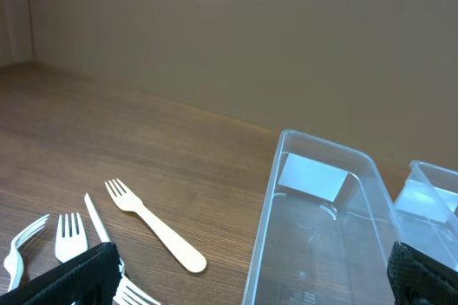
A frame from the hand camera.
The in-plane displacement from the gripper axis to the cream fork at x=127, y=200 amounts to 6.0 inches to the left and 4.7 inches down.
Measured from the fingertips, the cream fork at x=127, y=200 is 11.1 inches away.
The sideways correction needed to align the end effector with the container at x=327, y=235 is 3.8 inches to the right.
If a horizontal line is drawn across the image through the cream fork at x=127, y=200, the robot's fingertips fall below it.
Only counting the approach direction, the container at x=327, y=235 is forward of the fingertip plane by 8.8 inches.
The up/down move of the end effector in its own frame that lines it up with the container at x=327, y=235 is 7.4 inches down.
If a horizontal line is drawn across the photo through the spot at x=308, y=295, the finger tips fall above it.
